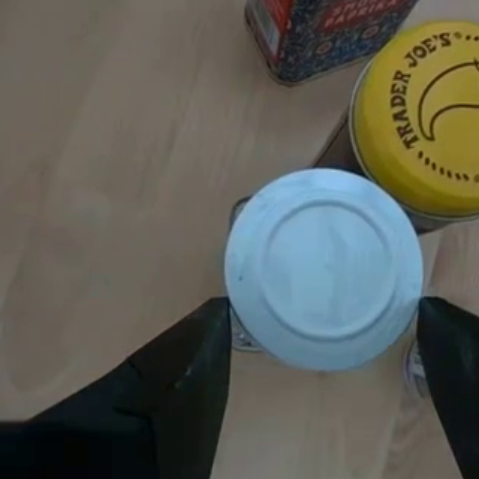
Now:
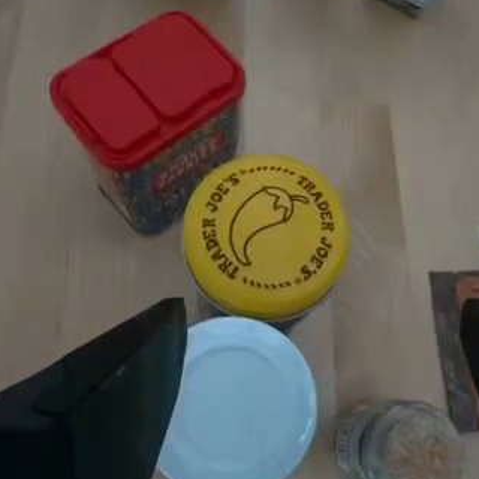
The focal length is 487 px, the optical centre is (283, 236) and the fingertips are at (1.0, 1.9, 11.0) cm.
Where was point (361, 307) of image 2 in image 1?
[476, 229]
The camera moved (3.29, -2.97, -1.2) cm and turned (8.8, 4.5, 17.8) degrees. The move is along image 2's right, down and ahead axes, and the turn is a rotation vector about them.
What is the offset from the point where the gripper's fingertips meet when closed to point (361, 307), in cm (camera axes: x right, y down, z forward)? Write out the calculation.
Same point in image 1: (476, 229)
Lens distortion: small
Corrected for the turn = (476, 229) rotated by (-8.8, -4.5, -17.8) degrees = (434, 251)
Parallax in x = 434 − 361 = 73 px
Pixels from centre = 434 − 283 = 151 px
Depth = (focal length × move right − pixels from centre × move ahead) ÷ parallax = (487 × 3.29 − 151 × (-1.2)) ÷ 73 = (1602.23 − (-181.2)) ÷ 73 = 1783.43 ÷ 73 = 24.4 cm
Right of the camera = (x − centre x) × depth ÷ focal length = (361 − 283) × 24.4 ÷ 487 = 3.9 cm
Down from the camera = (y − centre y) × depth ÷ focal length = (307 − 236) × 24.4 ÷ 487 = 3.6 cm
From the fingertips = (right, down, depth) − fingertips = (3.9, 3.6, 24.4) − (1.0, 1.9, 11.0) = (2.9, 1.7, 13.4) cm
Would closing now pinch that exact spot? no
